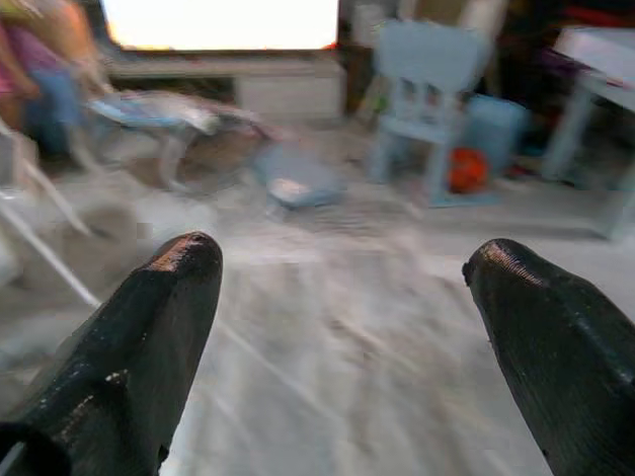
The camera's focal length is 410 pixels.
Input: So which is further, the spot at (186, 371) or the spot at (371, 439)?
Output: the spot at (371, 439)
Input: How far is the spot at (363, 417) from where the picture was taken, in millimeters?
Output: approximately 925 mm
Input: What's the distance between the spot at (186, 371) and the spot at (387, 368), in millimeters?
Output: approximately 1013 mm
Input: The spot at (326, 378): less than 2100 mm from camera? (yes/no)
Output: yes
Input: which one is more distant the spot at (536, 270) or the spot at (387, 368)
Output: the spot at (387, 368)
